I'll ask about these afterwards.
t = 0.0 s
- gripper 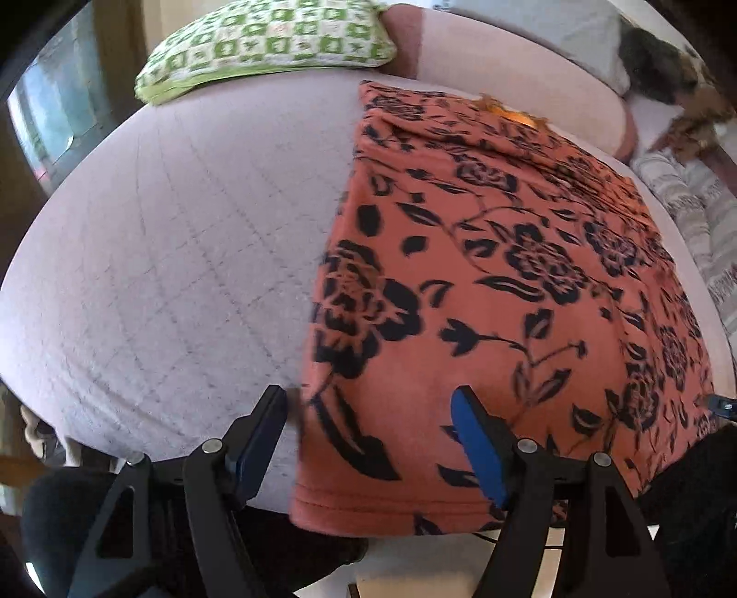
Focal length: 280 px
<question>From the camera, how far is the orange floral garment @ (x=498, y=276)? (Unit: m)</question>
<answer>0.157</answer>
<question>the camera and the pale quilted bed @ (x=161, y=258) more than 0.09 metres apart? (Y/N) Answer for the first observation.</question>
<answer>Y.</answer>
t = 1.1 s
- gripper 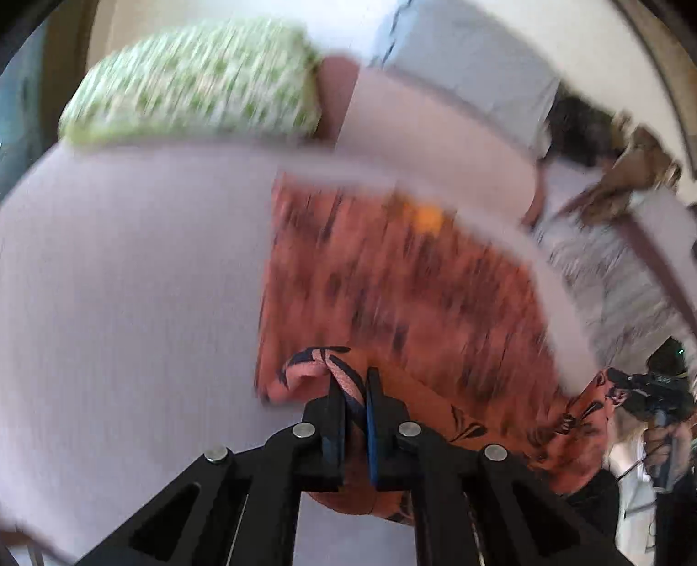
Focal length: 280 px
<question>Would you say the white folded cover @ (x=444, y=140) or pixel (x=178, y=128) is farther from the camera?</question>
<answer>white folded cover @ (x=444, y=140)</answer>
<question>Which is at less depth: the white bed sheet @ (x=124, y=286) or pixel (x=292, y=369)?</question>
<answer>pixel (x=292, y=369)</answer>
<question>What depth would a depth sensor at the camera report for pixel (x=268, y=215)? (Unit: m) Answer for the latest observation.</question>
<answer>0.332</answer>
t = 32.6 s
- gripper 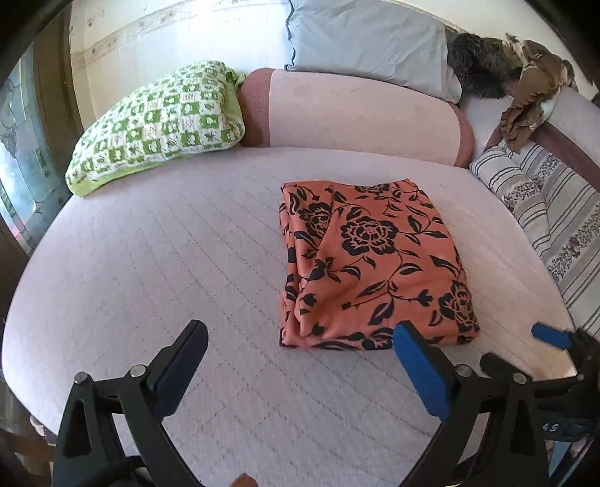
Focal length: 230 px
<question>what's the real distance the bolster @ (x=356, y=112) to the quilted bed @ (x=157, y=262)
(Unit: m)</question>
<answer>0.525</answer>
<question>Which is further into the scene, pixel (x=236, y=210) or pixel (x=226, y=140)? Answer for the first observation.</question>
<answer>pixel (x=226, y=140)</answer>
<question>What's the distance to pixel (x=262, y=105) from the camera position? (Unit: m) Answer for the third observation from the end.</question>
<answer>0.273</answer>
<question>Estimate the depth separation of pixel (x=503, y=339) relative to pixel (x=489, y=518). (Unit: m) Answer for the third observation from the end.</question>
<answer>0.042</answer>
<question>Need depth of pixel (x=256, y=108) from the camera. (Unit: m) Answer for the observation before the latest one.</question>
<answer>0.385</answer>
